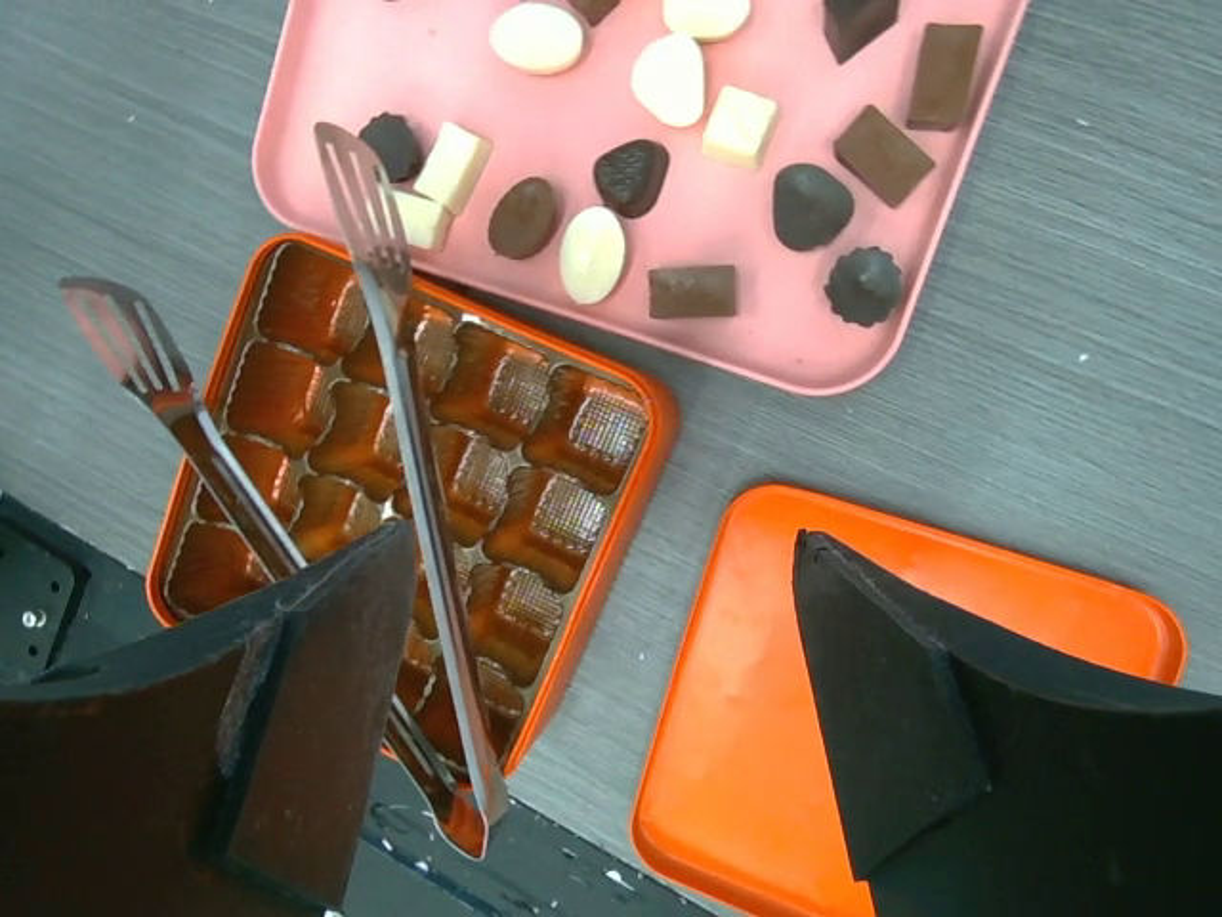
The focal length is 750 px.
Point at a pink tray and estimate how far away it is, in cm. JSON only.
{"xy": [354, 58], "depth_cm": 34.6}
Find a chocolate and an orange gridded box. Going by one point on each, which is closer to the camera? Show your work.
Chocolate: at (875, 151), depth ~ 29.0 cm
Orange gridded box: at (554, 438), depth ~ 33.1 cm
Depths: 29.0 < 33.1
Answer: chocolate
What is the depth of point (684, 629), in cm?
33.4
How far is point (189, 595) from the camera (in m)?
0.341
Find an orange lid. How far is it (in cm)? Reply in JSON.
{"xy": [736, 820], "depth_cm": 33.3}
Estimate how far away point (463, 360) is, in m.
0.332
